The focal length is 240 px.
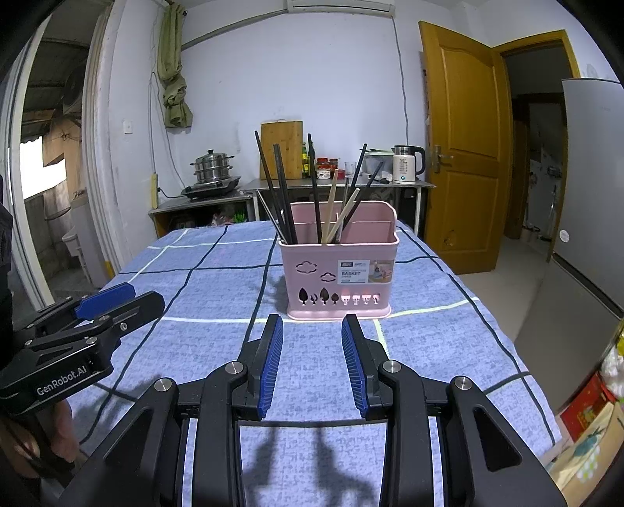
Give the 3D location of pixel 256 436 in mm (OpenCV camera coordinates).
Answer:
(-48, 154, 168)

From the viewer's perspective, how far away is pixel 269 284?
40.5 cm

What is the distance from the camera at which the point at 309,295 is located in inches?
12.21

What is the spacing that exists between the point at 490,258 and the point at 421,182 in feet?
3.302

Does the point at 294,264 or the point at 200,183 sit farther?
the point at 200,183

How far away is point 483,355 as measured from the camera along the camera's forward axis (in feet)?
0.723

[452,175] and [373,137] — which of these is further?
[373,137]

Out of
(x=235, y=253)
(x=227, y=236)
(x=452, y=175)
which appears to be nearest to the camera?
(x=235, y=253)

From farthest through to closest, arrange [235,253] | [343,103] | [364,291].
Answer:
[343,103]
[235,253]
[364,291]

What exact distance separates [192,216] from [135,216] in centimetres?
41.5

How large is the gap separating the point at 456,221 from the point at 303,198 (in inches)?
44.70

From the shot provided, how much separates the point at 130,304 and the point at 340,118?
5.898 feet

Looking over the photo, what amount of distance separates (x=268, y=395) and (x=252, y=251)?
1.583 feet

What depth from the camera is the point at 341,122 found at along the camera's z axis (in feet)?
5.025

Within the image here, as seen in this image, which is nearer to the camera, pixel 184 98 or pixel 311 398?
pixel 311 398

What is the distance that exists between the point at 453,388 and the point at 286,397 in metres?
0.186

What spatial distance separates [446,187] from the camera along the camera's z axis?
1379 millimetres

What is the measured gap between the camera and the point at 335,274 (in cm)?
29.3

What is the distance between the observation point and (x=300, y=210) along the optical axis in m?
0.351

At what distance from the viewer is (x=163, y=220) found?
55.72 inches

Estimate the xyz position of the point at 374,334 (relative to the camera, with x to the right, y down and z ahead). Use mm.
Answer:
(81, 90, 284)

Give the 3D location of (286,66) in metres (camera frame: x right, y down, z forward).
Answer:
(-0.172, -1.450, 1.335)

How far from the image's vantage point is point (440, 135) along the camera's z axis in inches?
48.51
